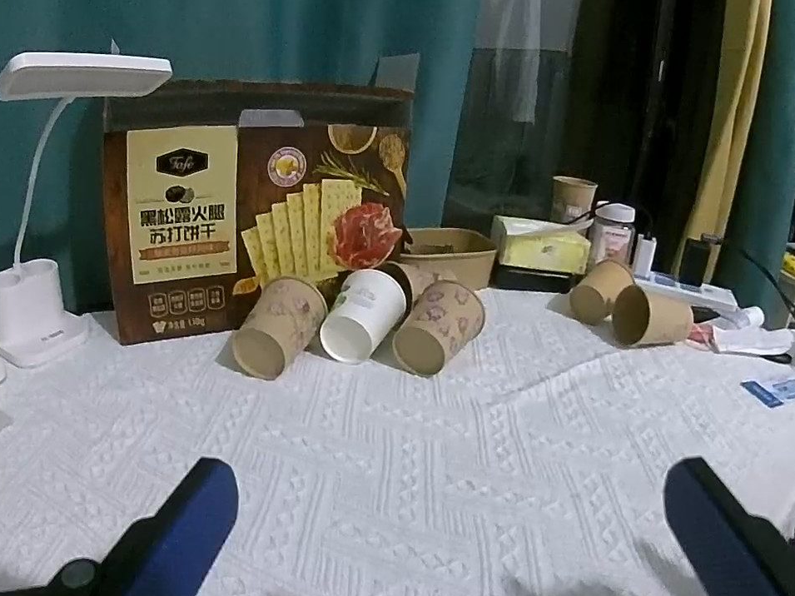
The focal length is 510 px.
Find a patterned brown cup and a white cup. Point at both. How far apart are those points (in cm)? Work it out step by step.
Patterned brown cup: pixel (277, 325), depth ≈ 42.7 cm
White cup: pixel (363, 315), depth ≈ 47.1 cm
Offset across the image ≈ 7.0 cm
Depth offset = 47.1 − 42.7 = 4.4 cm
Total distance = √(offset across the image² + depth offset²) = √(7.0² + 4.4²) = 8.3 cm
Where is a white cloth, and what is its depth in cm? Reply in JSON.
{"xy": [455, 454], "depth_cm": 37.9}
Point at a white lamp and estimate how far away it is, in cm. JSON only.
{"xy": [27, 308], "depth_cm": 38.4}
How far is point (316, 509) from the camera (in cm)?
30.7
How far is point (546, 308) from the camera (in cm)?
66.9
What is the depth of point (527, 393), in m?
0.469
